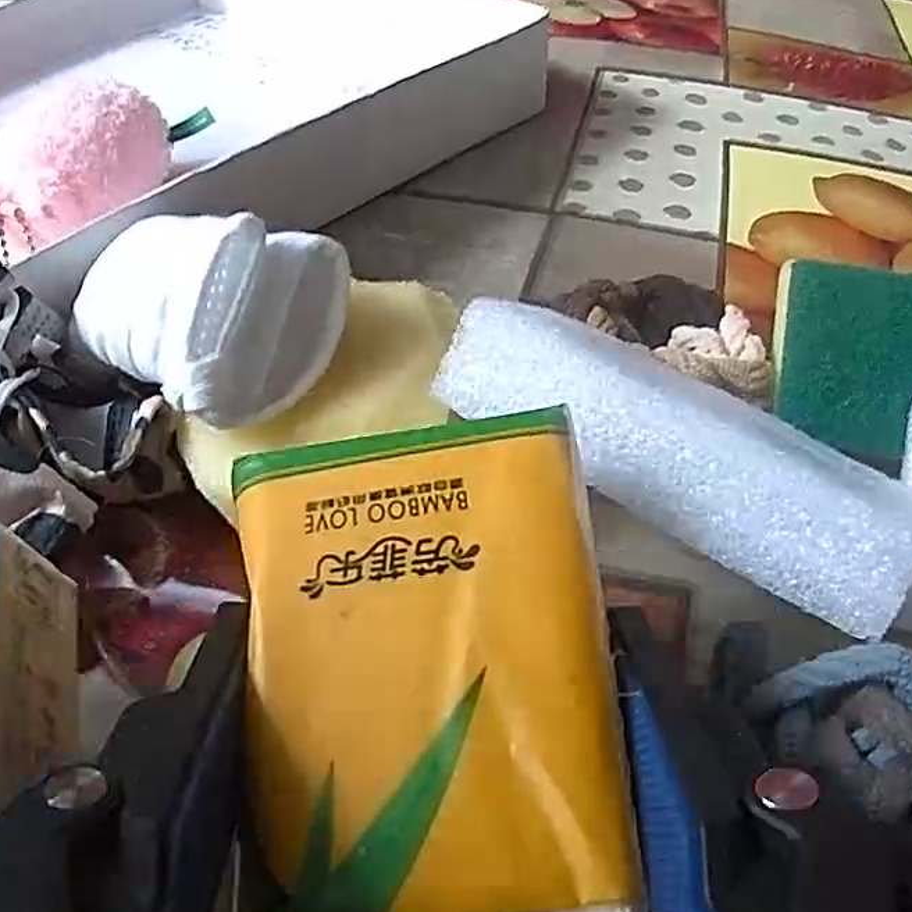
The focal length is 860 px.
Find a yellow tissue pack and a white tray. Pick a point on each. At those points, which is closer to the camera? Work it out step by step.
Yellow tissue pack: at (442, 687), depth ≈ 9.5 cm
White tray: at (371, 118), depth ≈ 25.2 cm
Comparison: 9.5 < 25.2
Closer: yellow tissue pack
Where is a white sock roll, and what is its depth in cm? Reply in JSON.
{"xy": [213, 312], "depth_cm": 15.0}
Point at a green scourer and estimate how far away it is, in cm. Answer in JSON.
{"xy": [901, 339], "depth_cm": 16.5}
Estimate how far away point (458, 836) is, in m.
0.085
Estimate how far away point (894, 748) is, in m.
0.100
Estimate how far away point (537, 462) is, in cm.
11.1
